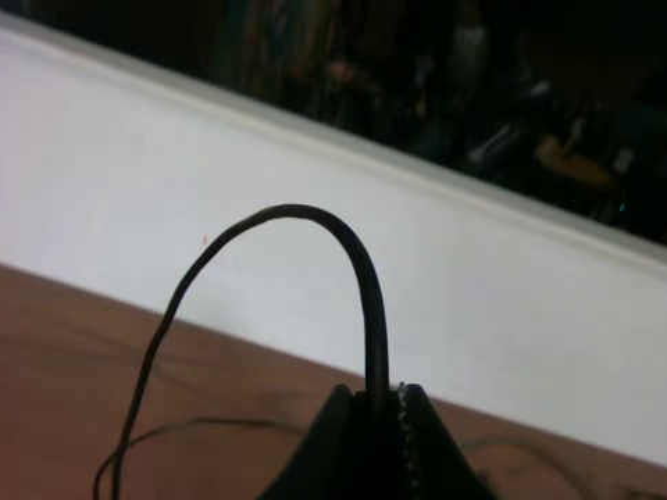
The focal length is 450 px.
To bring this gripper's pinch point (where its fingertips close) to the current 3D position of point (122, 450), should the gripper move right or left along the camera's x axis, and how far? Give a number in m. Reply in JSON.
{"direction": "left", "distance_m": 0.265}

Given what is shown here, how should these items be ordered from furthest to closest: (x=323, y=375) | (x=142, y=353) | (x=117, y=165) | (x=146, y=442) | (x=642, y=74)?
(x=642, y=74) > (x=323, y=375) > (x=142, y=353) > (x=117, y=165) > (x=146, y=442)

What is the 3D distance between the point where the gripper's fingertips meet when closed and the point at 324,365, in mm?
702

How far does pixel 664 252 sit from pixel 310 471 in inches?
29.63

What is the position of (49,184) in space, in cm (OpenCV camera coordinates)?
(-40.7, -9.5, 68.9)

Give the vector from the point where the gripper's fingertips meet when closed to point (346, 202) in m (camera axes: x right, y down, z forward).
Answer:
(0.011, -0.100, 0.530)

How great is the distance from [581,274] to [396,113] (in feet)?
3.570

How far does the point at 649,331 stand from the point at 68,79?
891 mm

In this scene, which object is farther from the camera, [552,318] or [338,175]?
[552,318]

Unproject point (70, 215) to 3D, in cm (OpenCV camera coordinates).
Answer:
(-39.0, -5.1, 71.1)

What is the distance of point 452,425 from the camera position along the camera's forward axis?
0.736m

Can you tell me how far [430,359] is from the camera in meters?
0.739

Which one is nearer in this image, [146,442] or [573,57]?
[146,442]

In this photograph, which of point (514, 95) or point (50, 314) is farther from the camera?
point (514, 95)

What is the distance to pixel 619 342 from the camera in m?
0.665

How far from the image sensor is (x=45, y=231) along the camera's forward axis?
73.2 centimetres

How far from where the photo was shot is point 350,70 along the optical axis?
4.990 ft

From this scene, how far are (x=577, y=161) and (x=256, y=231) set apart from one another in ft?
4.400

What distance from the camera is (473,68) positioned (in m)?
1.464

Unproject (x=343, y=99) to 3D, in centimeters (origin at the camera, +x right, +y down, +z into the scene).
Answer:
(3.9, -52.3, 156.9)

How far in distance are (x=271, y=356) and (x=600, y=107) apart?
54.61 inches

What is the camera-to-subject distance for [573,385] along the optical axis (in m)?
0.721

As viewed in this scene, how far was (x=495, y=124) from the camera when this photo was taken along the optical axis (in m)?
1.528

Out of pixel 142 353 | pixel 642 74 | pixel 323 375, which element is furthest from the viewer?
pixel 642 74

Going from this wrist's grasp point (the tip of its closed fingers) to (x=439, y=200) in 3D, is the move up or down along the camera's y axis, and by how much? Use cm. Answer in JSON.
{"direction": "up", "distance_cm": 10.1}

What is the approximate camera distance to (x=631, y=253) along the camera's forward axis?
596 mm

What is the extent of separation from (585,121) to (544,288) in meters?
1.122
